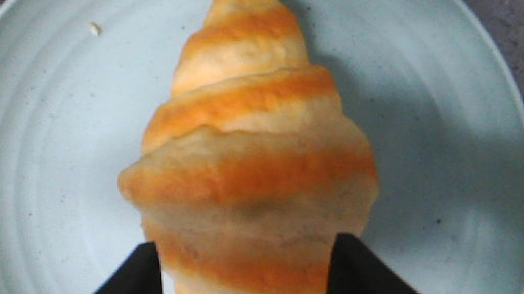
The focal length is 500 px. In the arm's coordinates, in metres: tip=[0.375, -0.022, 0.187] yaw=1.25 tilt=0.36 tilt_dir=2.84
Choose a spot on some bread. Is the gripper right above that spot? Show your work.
Bread: pixel (246, 181)
Spot straight below the gripper: (251, 247)
Offset right in the image ~ -0.001 m
Offset up in the image ~ 0.020 m
Image right, in the arm's axes = (cos(yaw), sin(yaw)) = (cos(1.25), sin(1.25)) = (0.315, 0.949)
Image up, in the arm's axes = (-sin(yaw), cos(yaw)) = (-0.949, 0.315)
Move = offset right * image right + offset up * image up = -0.001 * (0.315, 0.949) + 0.020 * (-0.949, 0.315) = (-0.019, 0.005) m
Target = tip + move = (0.375, -0.022) + (-0.019, 0.005) = (0.356, -0.017) m
Length of the move = sqrt((-0.019)**2 + 0.005**2) = 0.01965 m
Lined up (within 0.02 m)? 0.01965 < 0.02, so yes
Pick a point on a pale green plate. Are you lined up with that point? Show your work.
Pale green plate: pixel (50, 105)
Spot straight below the gripper: (251, 247)
Offset right in the image ~ -0.073 m
Offset up in the image ~ 0.048 m
Image right, in the arm's axes = (cos(yaw), sin(yaw)) = (cos(1.25), sin(1.25)) = (0.315, 0.949)
Image up, in the arm's axes = (-sin(yaw), cos(yaw)) = (-0.949, 0.315)
Move = offset right * image right + offset up * image up = -0.073 * (0.315, 0.949) + 0.048 * (-0.949, 0.315) = (-0.069, -0.054) m
Target = tip + move = (0.375, -0.022) + (-0.069, -0.054) = (0.306, -0.076) m
Length of the move = sqrt((-0.069)**2 + (-0.054)**2) = 0.088 m
Lined up (within 0.02 m)? 0.088 >= 0.02, so no
